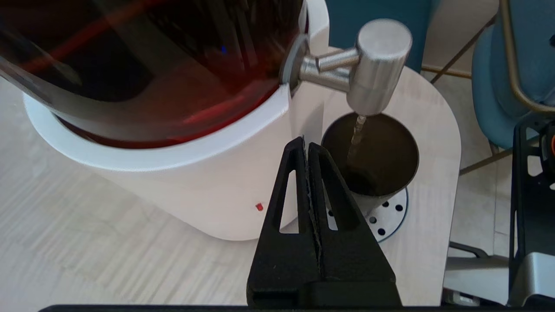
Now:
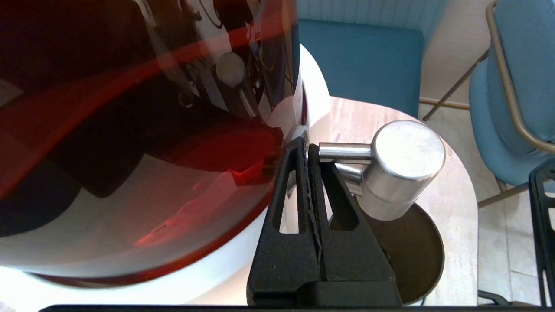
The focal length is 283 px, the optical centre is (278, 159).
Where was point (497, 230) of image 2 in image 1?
[487, 195]
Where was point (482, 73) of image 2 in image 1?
[488, 33]
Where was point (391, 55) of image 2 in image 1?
[397, 17]
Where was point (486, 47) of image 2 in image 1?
[494, 13]
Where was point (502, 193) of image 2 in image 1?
[494, 156]
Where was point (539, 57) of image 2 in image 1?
[542, 16]
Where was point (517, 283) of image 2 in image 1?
[500, 242]
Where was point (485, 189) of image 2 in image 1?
[478, 154]
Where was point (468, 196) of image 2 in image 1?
[454, 140]
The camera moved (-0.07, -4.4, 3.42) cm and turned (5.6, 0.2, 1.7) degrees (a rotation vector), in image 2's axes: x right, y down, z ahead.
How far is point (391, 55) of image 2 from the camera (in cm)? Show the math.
Match in image 1: (397, 17)
Lens distortion: small
Corrected for the turn = (397, 17) rotated by (-5.6, -0.2, -1.7) degrees = (387, 47)
Disparity in y = 47 − 55 = -8 px, too small to triangulate
Depth ≈ 96.0 cm
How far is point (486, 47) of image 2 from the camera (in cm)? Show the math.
Match in image 1: (494, 13)
Lens distortion: small
Corrected for the turn = (494, 13) rotated by (-5.6, -0.2, -1.7) degrees = (479, 41)
Disparity in x = 479 − 486 = -7 px, too small to triangulate
Depth ≈ 100.8 cm
